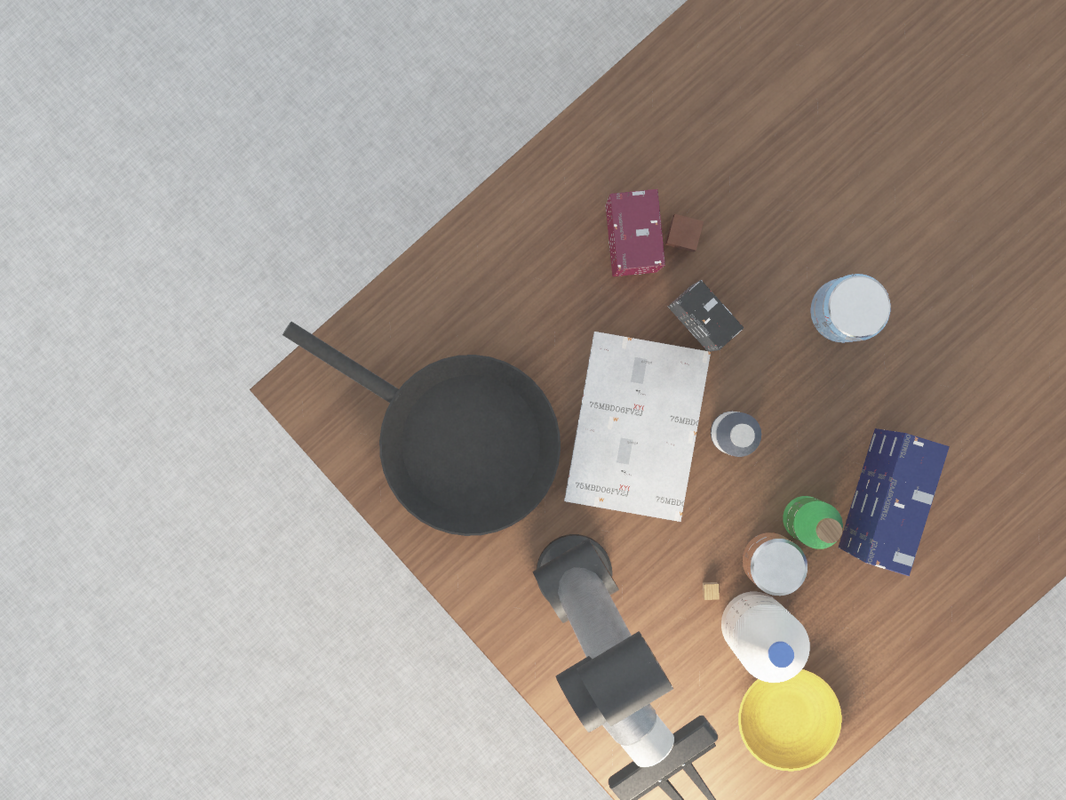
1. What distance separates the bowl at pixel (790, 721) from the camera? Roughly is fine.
Roughly 2.8 metres
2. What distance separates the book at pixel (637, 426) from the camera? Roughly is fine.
Roughly 2.7 metres
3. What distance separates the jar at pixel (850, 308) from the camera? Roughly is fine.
Roughly 2.6 metres
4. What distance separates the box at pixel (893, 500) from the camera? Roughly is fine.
Roughly 2.5 metres
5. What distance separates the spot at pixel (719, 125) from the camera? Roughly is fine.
Roughly 2.8 metres
